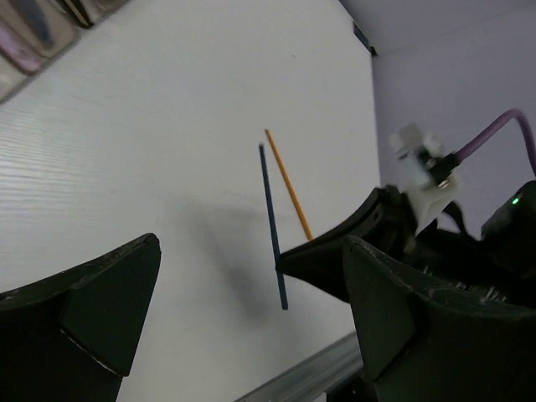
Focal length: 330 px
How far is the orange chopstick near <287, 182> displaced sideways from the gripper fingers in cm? 4.2 centimeters right to line up with the orange chopstick near <287, 182>.
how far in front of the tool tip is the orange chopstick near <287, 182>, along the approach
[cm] Approx. 25.4 centimeters.
